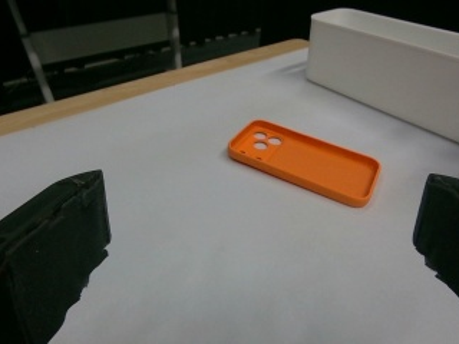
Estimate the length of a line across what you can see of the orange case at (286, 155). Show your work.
Physical size ≈ 15.6 cm
Opposite edges: (234, 137), (374, 186)
Apparent size = √((374 − 234)² + (186 − 137)²) = 148 px
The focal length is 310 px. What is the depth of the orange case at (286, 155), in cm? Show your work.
Distance from the camera = focal length × physical size / apparent size = 310 × 15.6 / 148 = 32.7 cm
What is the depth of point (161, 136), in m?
0.369
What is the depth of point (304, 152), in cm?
35.1
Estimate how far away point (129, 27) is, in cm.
166.3
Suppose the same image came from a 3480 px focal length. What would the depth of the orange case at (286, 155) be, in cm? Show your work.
Distance from the camera = focal length × physical size / apparent size = 3480 × 15.6 / 148 = 366.8 cm
